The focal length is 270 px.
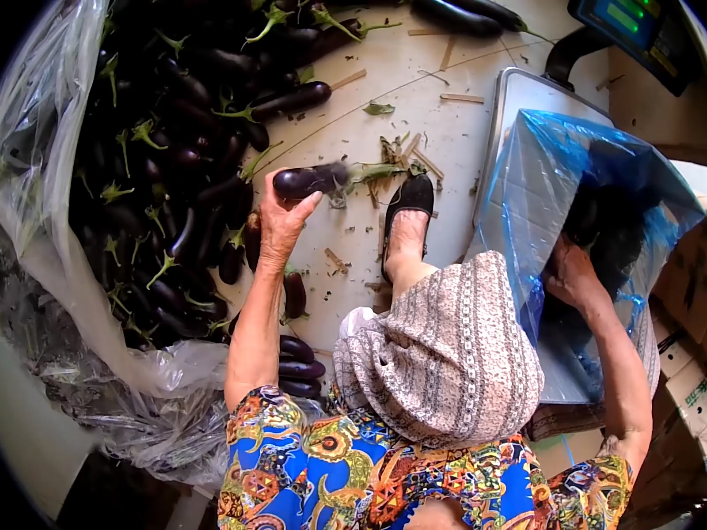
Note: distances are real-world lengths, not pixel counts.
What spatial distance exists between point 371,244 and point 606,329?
1.601 feet

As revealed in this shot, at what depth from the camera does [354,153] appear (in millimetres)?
524

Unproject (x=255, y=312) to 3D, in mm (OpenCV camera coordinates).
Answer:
(-143, 69, 373)

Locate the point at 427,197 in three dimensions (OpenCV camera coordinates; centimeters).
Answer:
(14.7, -13.6, 52.0)

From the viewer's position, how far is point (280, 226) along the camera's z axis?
37.2cm

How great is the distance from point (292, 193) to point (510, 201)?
0.28 meters

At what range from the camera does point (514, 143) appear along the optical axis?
0.813 feet

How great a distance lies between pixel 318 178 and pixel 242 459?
0.37 m

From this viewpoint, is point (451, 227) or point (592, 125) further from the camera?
point (451, 227)

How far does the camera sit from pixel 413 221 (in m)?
0.51

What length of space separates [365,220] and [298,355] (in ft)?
1.41

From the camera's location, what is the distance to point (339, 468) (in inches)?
7.79

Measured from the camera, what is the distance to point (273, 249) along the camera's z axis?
14.85 inches

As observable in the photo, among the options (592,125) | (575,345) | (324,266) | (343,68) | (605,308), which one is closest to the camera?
(592,125)

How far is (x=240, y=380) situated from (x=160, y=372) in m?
0.34

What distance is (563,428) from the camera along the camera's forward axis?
0.29 m

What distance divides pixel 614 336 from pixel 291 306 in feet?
2.19

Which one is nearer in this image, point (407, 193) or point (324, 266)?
point (407, 193)

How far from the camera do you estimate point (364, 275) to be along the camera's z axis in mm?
635

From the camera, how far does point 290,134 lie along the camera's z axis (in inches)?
20.74

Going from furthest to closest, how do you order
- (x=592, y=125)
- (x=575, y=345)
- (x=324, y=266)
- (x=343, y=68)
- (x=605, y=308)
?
(x=324, y=266)
(x=343, y=68)
(x=575, y=345)
(x=605, y=308)
(x=592, y=125)

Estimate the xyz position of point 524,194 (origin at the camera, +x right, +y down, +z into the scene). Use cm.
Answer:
(19.5, -8.2, 25.9)
